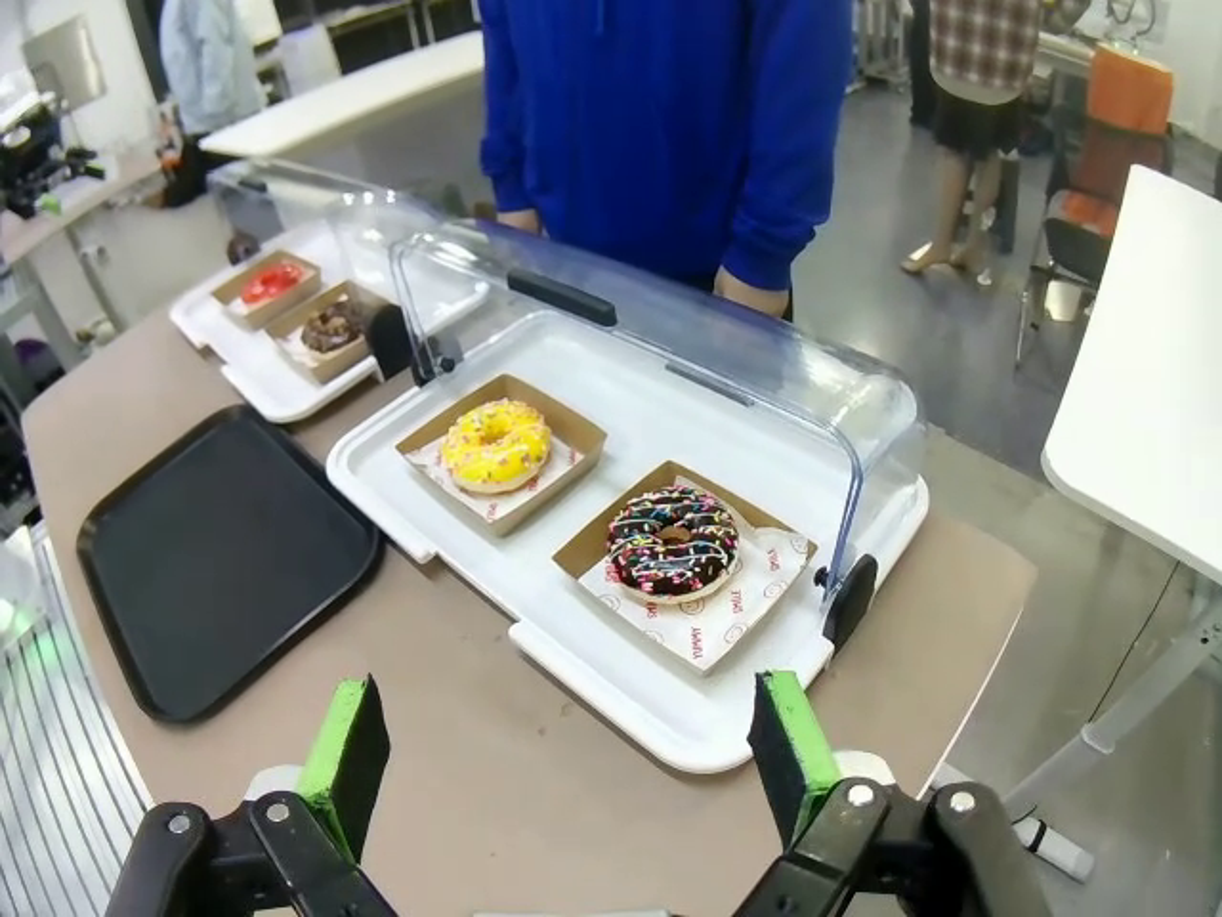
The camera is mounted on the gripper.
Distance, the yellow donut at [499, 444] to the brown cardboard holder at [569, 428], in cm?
about 6.5 centimeters
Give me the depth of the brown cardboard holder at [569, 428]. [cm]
about 59.4 centimeters
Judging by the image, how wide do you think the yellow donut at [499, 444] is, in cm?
about 8.8 centimeters
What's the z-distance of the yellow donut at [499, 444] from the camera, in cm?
about 56.6 centimeters
